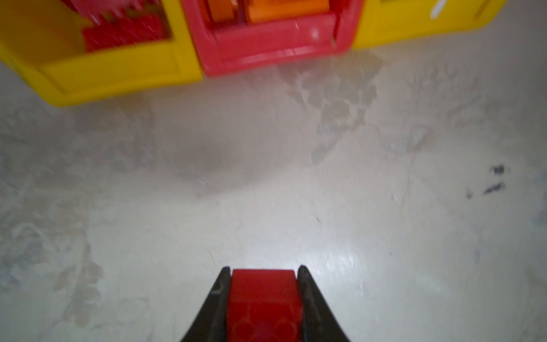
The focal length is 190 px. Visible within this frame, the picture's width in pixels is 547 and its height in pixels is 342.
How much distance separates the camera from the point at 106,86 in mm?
147

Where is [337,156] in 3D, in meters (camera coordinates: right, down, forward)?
(0.073, -0.008, 0.187)

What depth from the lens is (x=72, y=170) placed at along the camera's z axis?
17.8cm

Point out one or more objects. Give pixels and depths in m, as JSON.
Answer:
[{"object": "small glossy red brick", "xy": [263, 298], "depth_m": 0.071}, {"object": "bare table", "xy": [266, 177], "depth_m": 0.185}]

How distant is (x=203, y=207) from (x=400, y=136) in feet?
0.667

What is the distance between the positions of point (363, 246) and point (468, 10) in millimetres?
203

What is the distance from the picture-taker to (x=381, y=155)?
18.9 centimetres

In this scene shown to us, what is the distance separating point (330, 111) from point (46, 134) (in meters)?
0.267

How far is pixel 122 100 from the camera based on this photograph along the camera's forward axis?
7.04 inches

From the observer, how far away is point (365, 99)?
7.37 inches

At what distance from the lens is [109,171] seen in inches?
7.06

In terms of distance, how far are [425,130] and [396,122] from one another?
0.031 meters

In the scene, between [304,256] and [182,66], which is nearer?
[182,66]

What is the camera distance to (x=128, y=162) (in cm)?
18.0

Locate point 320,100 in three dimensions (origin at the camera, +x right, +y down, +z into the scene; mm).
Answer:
(56, -58, 186)

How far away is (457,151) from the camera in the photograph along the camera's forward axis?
0.630 ft

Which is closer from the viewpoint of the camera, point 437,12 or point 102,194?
point 437,12
